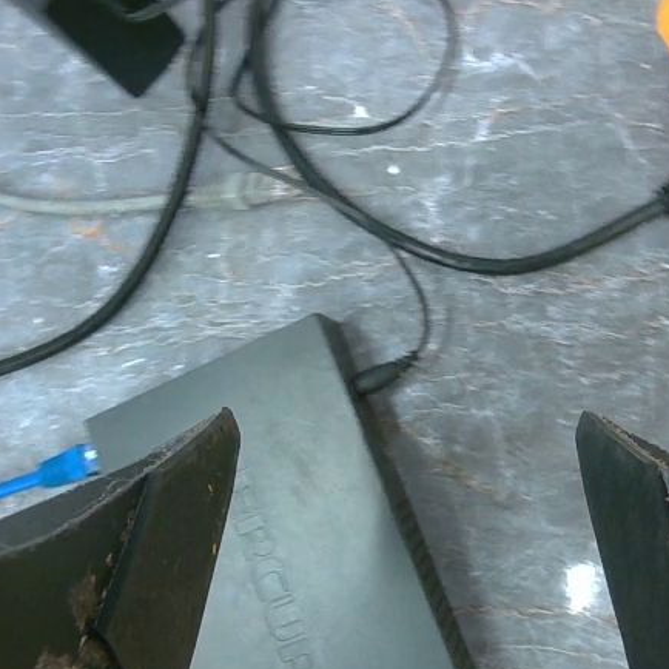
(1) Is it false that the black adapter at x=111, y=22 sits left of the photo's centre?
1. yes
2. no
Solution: 2
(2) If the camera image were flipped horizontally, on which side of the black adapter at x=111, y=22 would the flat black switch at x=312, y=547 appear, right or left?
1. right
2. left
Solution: 2
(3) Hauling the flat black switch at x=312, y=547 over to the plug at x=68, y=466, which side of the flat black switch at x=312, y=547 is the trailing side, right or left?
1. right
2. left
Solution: 1
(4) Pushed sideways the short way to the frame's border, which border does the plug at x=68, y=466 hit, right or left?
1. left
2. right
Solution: 1
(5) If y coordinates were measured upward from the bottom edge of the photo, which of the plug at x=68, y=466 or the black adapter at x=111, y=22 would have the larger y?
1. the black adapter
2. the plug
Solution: 1
